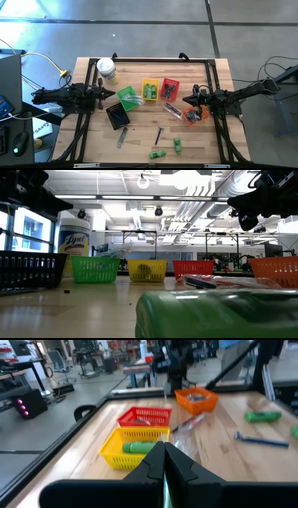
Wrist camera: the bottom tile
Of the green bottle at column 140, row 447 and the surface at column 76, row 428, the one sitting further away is the surface at column 76, row 428.
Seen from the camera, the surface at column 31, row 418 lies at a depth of 119.6 in.
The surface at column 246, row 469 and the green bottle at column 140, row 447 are 9.7 in apart.
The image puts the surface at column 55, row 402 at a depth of 143.4 in.
